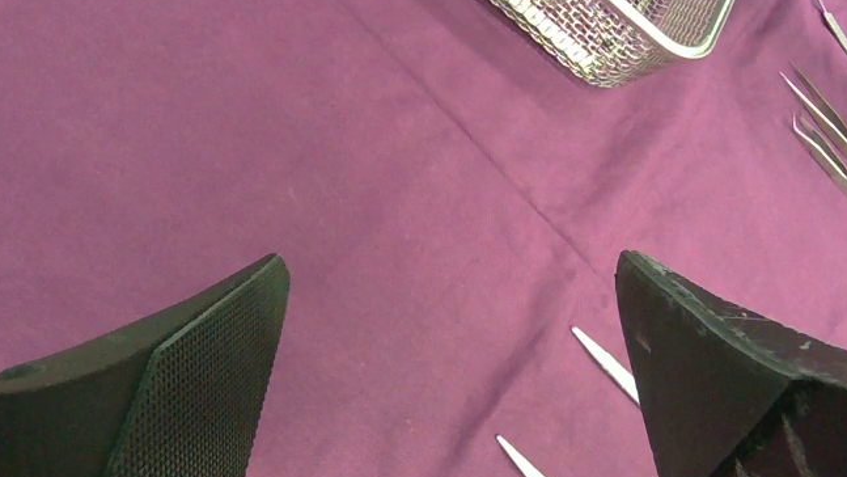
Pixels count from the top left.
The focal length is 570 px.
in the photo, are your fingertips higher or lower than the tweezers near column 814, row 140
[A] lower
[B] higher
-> A
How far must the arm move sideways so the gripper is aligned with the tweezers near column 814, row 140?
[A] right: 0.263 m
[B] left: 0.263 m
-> A
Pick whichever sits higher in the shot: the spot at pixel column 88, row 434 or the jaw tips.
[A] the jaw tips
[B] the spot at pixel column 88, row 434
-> A
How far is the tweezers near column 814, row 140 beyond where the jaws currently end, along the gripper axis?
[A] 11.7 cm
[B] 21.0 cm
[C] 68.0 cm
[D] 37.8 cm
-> B
